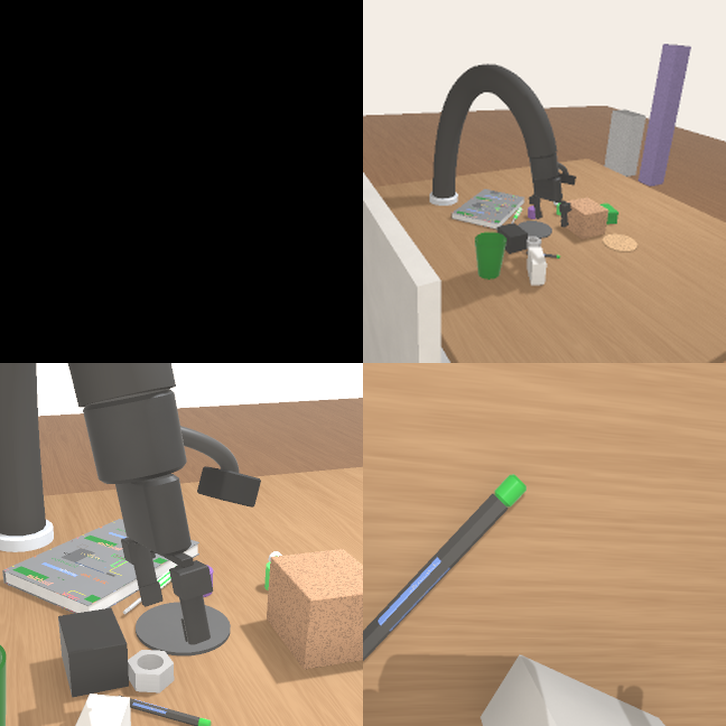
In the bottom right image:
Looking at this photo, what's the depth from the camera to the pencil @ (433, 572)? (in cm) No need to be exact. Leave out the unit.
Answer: 18
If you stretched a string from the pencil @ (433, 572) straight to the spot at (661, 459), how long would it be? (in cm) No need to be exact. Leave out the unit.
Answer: 9
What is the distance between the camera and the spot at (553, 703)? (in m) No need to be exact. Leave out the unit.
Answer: 0.18
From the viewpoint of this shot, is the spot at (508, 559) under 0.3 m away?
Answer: yes
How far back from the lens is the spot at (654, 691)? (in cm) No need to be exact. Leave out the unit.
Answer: 23
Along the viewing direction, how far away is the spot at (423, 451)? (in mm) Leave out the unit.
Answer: 178
